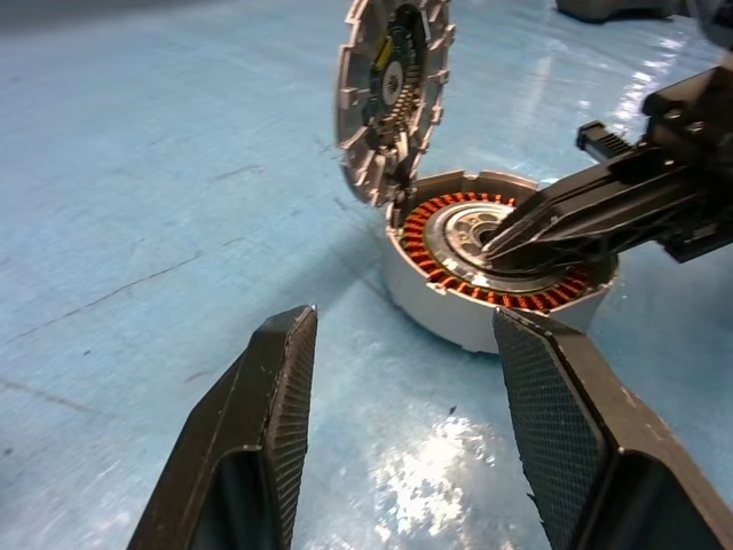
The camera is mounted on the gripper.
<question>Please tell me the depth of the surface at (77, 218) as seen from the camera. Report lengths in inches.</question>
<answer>around 8.6 inches</answer>
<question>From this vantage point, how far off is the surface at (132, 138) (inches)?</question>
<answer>around 11.0 inches</answer>
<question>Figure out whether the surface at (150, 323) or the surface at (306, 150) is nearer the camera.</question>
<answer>the surface at (150, 323)</answer>
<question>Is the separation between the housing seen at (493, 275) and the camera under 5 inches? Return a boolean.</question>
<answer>false</answer>
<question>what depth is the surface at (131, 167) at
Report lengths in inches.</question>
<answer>around 10.0 inches</answer>
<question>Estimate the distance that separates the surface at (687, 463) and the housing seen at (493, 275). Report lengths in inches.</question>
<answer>around 4.6 inches</answer>
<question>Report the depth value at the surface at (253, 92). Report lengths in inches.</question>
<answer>around 13.7 inches</answer>
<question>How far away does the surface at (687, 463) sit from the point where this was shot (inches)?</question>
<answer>around 2.4 inches</answer>
